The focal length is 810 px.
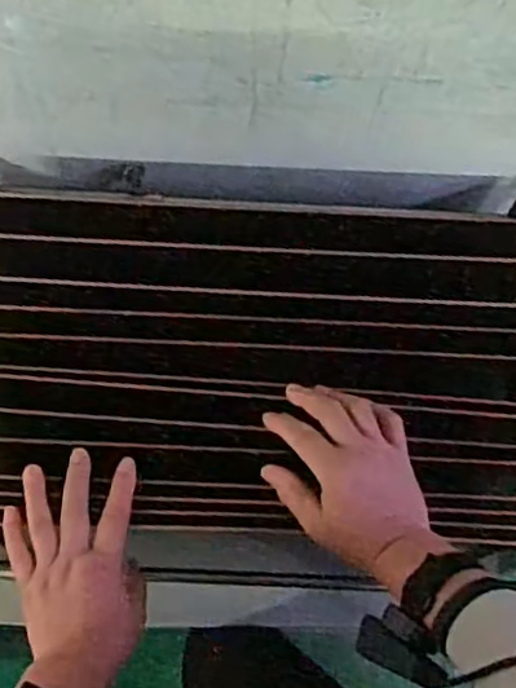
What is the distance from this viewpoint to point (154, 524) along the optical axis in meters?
0.742

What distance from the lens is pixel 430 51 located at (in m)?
0.748

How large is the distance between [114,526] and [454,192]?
1.884 feet

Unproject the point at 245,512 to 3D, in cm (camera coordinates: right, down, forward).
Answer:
(-1.1, 15.0, 71.0)

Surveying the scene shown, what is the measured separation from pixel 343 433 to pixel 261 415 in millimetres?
81

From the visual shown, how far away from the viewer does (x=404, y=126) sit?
33.49 inches

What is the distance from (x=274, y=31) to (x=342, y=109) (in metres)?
0.136

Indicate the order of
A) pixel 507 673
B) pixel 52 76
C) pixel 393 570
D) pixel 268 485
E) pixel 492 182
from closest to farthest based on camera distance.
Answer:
pixel 507 673, pixel 393 570, pixel 268 485, pixel 52 76, pixel 492 182

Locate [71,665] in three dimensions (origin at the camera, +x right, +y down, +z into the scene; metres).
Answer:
(-0.141, 0.243, 0.592)

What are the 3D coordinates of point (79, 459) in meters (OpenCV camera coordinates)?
(-0.153, 0.100, 0.686)

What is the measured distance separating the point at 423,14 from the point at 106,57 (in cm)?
27.4

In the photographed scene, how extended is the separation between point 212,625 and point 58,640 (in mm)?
343

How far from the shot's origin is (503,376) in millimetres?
869

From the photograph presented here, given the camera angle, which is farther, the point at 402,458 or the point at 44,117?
the point at 44,117

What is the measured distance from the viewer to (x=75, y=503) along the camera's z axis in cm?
66.8

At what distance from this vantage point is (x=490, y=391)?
87.8cm

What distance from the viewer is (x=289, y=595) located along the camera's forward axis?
2.901 ft

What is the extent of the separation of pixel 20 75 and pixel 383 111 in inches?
13.64

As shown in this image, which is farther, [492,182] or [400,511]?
[492,182]

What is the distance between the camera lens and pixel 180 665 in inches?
36.68

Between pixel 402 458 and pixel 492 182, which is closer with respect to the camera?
pixel 402 458

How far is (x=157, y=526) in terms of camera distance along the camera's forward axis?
0.744m

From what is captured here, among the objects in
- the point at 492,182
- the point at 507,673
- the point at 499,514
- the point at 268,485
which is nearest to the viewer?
the point at 507,673
